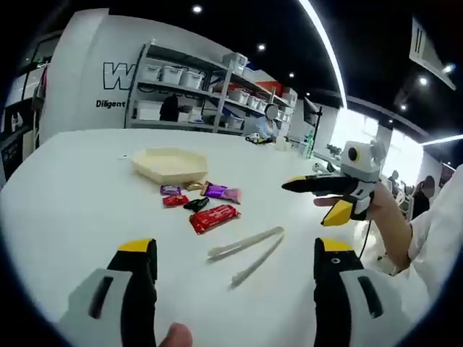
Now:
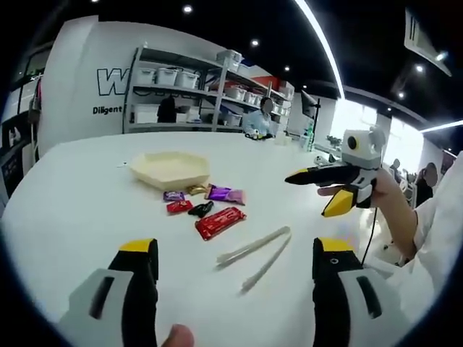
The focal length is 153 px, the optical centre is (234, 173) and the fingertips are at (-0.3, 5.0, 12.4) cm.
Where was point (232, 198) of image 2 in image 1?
[228, 196]
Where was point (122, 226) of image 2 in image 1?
[119, 216]
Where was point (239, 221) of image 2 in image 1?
[233, 218]
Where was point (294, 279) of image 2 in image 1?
[289, 279]
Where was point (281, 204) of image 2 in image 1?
[276, 206]
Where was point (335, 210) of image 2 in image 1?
[334, 219]
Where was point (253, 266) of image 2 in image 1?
[244, 262]
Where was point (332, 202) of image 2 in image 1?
[331, 212]
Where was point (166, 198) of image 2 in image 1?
[162, 191]
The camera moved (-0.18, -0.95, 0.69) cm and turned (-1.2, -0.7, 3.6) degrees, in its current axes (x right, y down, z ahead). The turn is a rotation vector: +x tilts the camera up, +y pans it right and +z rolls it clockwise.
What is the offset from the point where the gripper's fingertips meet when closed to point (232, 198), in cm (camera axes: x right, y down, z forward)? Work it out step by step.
In image 1: (228, 196)
Lens distortion: small
Without the rotation = (228, 196) rotated by (1.2, 0.7, -3.6) degrees = (231, 193)
Parallax in y = 193 - 198 = -5 px, too small to triangulate
Estimated depth: about 31.0 cm
Right of the camera = (x - centre x) * depth / focal length = (232 - 234) * 31.0 / 153 = -0.4 cm
Down from the camera = (y - centre y) * depth / focal length = (198 - 173) * 31.0 / 153 = 5.1 cm
From the fingertips = (right, down, depth) - fingertips = (-0.4, 5.1, 31.0) - (-0.3, 5.0, 12.4) = (-0.1, 0.1, 18.6) cm
Would the fingertips close on that exact spot? no
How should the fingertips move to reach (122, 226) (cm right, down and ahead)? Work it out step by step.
In image 1: (119, 216)
Lens distortion: too large to triangulate
Estimated depth: about 18.2 cm
Right of the camera: about -17.7 cm
Down from the camera: about 8.4 cm
From the fingertips = (right, down, depth) - fingertips = (-17.7, 8.4, 18.2) - (-0.3, 5.0, 12.4) = (-17.4, 3.4, 5.8) cm
Would the fingertips close on that exact spot? no
